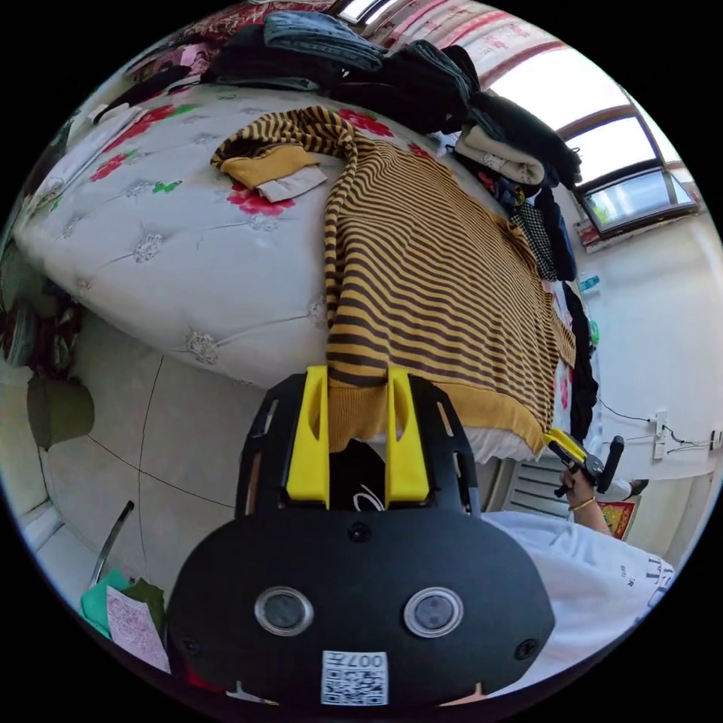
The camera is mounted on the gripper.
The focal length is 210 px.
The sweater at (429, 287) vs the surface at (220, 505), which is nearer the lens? sweater at (429, 287)
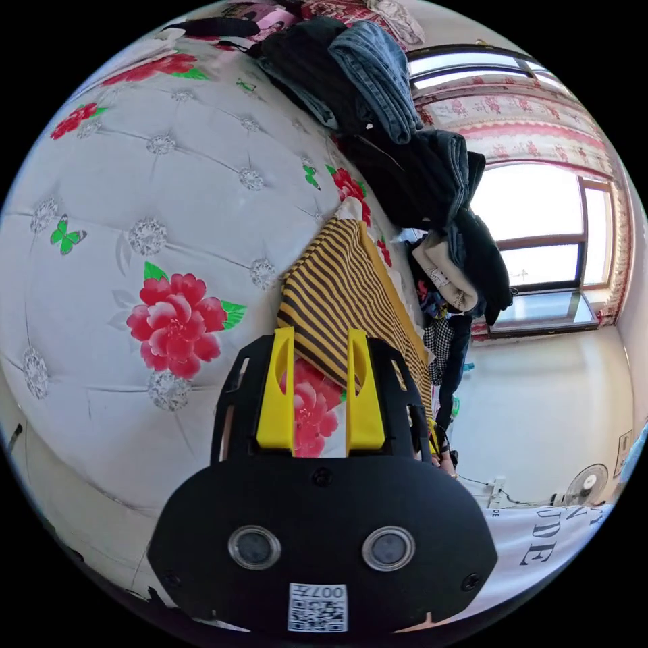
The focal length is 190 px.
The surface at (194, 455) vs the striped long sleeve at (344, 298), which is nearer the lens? surface at (194, 455)
